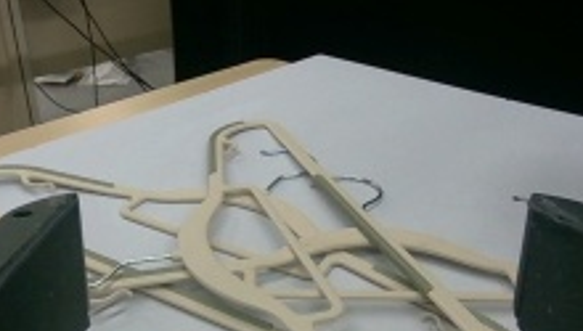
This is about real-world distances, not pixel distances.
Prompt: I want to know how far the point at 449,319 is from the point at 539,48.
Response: 32 inches.

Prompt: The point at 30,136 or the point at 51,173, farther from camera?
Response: The point at 30,136.

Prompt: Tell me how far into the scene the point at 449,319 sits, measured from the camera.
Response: 12 inches.

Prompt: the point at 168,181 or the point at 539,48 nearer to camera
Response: The point at 168,181.

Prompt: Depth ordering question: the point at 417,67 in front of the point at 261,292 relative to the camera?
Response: No.

